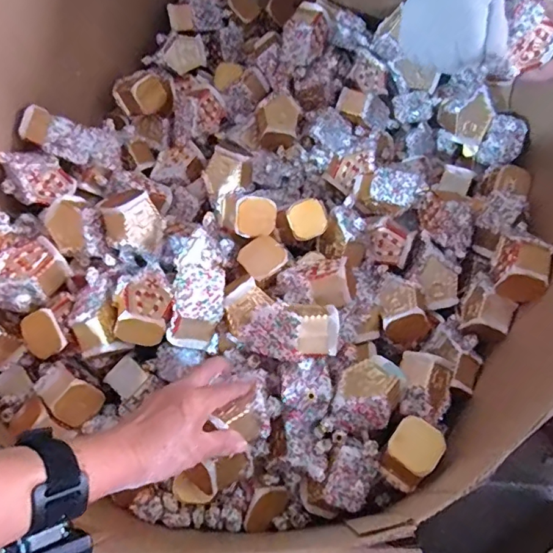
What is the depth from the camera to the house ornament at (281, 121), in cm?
70.5
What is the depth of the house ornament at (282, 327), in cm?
46.6
